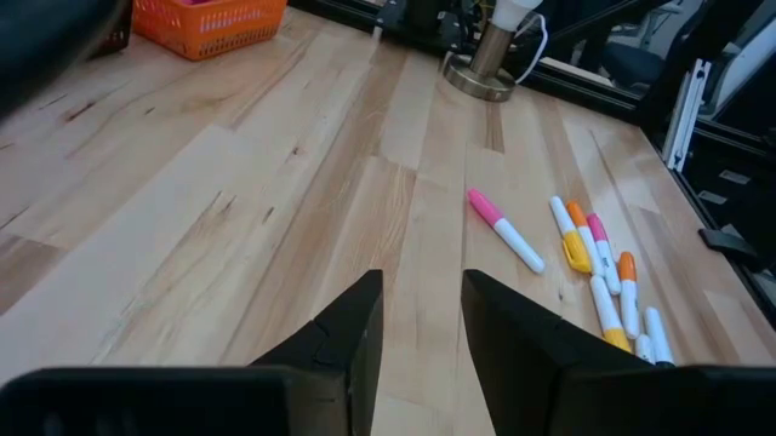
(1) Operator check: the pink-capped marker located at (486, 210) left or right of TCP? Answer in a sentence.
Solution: In this image, the pink-capped marker located at (486, 210) sits on the gripper's right.
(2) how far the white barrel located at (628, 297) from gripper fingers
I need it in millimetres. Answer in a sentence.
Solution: Right now, the white barrel located at (628, 297) is 247 millimetres from the gripper tips.
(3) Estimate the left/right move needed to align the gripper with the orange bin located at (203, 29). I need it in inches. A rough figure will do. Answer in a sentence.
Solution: The arm's lateral step to align the jaws with the orange bin located at (203, 29) is 7 inches to the left.
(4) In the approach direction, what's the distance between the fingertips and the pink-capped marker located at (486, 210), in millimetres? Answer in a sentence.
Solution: The along-axis distance from the fingertips to the pink-capped marker located at (486, 210) works out to 207 millimetres.
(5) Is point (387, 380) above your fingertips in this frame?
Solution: No.
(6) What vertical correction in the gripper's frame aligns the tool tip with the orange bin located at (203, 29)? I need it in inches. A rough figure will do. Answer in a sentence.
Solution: For the arm to point straight at the orange bin located at (203, 29), its up/down shift in gripper coordinates is 4 inches up.
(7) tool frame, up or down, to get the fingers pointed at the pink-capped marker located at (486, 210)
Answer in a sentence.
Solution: In the gripper frame, the vertical direction toward the pink-capped marker located at (486, 210) is down.
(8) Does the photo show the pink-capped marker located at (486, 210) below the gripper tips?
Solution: No.
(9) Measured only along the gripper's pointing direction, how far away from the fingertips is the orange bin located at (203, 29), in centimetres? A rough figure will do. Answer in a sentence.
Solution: The forward distance from the fingertips along the gripper's axis to the orange bin located at (203, 29) is 30 centimetres.
